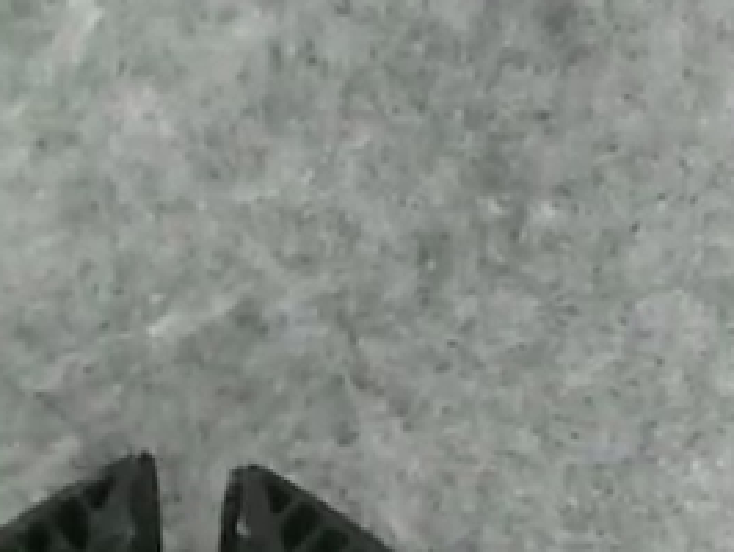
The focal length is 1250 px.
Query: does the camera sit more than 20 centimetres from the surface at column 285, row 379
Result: nope
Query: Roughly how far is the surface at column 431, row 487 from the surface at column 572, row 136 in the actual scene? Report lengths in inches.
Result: 1.6 inches
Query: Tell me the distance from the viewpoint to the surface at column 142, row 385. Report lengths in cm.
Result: 12.8 centimetres
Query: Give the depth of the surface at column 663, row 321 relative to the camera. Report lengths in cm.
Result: 14.6 centimetres
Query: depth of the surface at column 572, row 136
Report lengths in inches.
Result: 5.6 inches
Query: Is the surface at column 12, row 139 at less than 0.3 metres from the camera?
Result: yep
